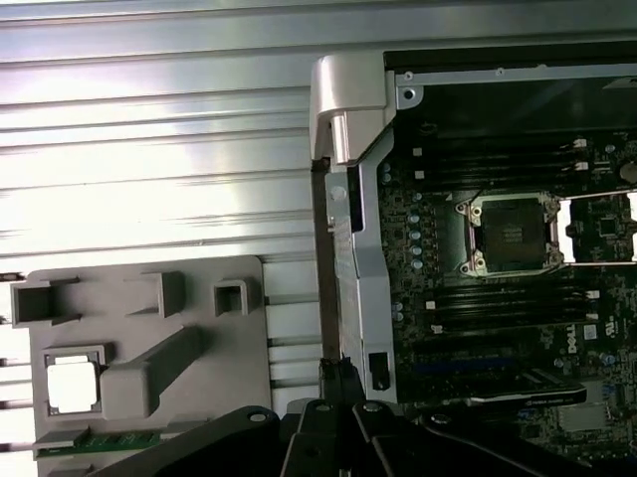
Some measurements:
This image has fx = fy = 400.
So how far away from us is the point at (422, 313) in this picture? I need it in inches. -> 14.0
Has the green memory stick at pixel (100, 438) got more than 20 inches of space between it and the camera? (Y/N) -> N
What's the distance to the point at (145, 339) from the camera position? I need it in inches. -> 14.3
Length of the straight line joining the green memory stick at pixel (100, 438) and the point at (145, 339)? I need it in inches. -> 3.8
Estimate the distance between the camera and the point at (69, 140). I need it in inches. -> 14.6
dist the point at (69, 140) to the point at (234, 302)? I need it in inches. -> 8.7
Tell me how far into the scene the point at (424, 181) sits, measured from the camera. I need it in inches. -> 14.0
Give me the direct distance from the point at (424, 181) to the point at (422, 313). I need it in inches. -> 4.7
